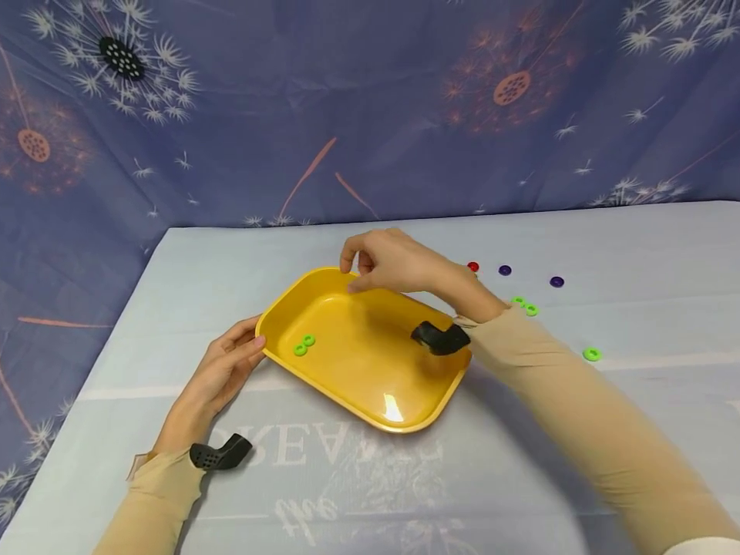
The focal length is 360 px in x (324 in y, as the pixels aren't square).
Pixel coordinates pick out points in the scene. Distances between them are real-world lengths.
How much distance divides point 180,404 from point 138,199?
0.389 meters

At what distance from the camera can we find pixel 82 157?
47.9 centimetres

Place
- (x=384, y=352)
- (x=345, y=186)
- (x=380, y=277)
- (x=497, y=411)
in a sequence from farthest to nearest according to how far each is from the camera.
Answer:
(x=345, y=186), (x=384, y=352), (x=497, y=411), (x=380, y=277)

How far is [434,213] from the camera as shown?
0.630m

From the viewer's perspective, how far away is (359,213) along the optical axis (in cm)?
61.6

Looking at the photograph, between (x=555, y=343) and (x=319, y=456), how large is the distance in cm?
28.0

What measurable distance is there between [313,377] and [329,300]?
125mm

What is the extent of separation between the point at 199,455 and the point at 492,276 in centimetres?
45.2

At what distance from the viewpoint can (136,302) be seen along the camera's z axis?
1.778 feet

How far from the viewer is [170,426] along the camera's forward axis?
37.1 centimetres

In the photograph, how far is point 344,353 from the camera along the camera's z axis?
47.0 cm

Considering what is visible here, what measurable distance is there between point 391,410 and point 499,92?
0.421m

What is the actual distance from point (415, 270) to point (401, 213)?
319 millimetres

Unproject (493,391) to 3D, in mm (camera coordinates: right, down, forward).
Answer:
(145, 149, 430)

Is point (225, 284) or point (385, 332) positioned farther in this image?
point (225, 284)

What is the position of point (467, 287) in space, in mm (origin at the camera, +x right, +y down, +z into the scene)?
(85, 9, 319)

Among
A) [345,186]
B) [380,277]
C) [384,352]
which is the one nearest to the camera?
[380,277]

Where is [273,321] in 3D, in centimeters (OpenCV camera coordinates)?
(-12.6, 6.3, 45.6)

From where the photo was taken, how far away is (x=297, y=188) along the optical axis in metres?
0.546

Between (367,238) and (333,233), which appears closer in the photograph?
(367,238)

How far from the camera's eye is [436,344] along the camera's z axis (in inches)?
13.87

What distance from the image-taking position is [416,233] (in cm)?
62.0
